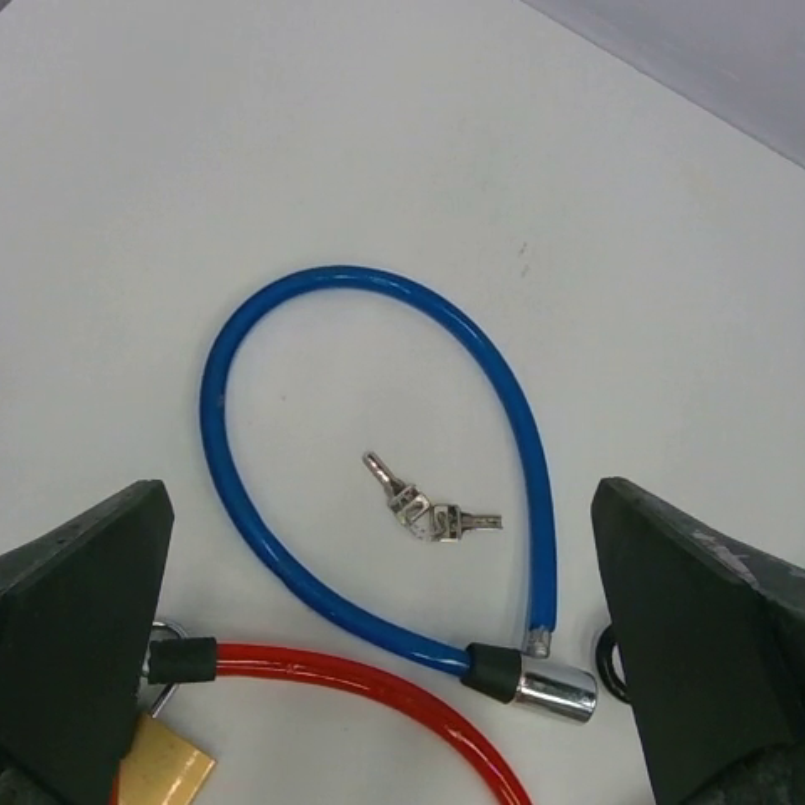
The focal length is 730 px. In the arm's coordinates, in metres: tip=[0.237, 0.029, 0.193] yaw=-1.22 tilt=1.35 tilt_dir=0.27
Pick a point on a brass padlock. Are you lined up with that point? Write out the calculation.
Brass padlock: at (165, 767)
Going straight down, the gripper lands at: (241, 632)
Error right in the picture ≈ -0.026 m
Error up in the picture ≈ -0.052 m
Picture right, in the arm's axes = (cos(yaw), sin(yaw)) = (cos(-1.22), sin(-1.22)) = (0.344, -0.939)
Picture up, in the arm's axes = (-sin(yaw), cos(yaw)) = (0.939, 0.344)
Move = error right · picture right + error up · picture up = -0.026 · (0.344, -0.939) + (-0.052) · (0.939, 0.344) = (-0.058, 0.007) m
New position = tip + move = (0.237, 0.029) + (-0.058, 0.007) = (0.179, 0.036) m
Distance to move = √((-0.058)² + 0.007²) = 0.058 m
Lined up (within 0.02 m)? 0.058 ≥ 0.02, so no
